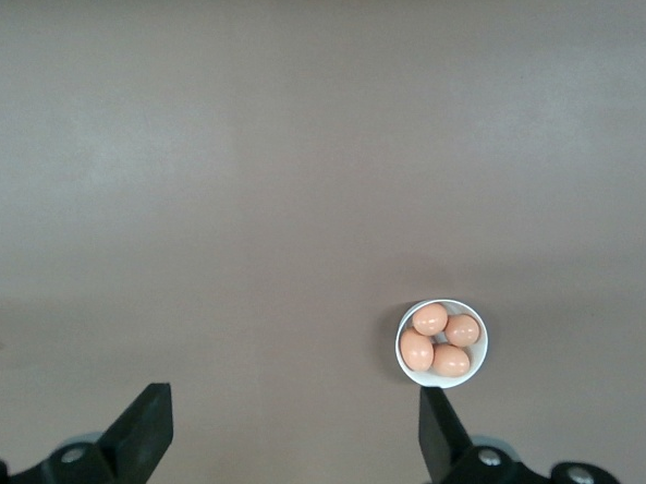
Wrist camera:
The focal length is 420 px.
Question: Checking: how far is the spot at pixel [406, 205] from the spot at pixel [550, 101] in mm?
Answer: 227

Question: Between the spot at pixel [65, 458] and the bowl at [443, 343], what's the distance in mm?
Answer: 495

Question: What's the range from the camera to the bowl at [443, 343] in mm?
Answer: 541

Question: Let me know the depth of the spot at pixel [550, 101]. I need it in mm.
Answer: 536

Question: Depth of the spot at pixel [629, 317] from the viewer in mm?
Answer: 572

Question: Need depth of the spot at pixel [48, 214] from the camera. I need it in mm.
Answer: 551

